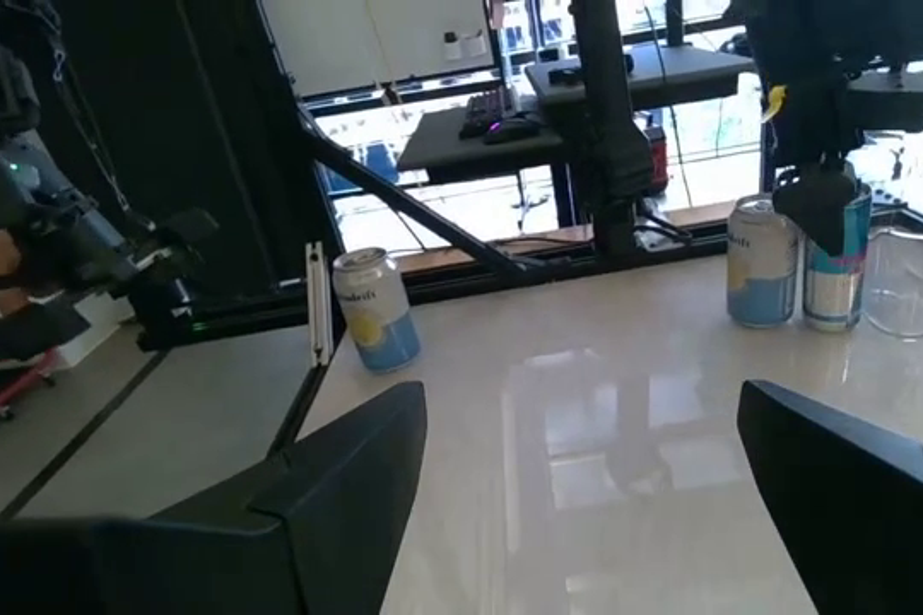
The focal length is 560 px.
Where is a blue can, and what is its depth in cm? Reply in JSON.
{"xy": [831, 272], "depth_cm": 51.1}
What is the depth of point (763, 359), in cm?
51.9
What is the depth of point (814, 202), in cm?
43.0
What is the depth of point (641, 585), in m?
0.343
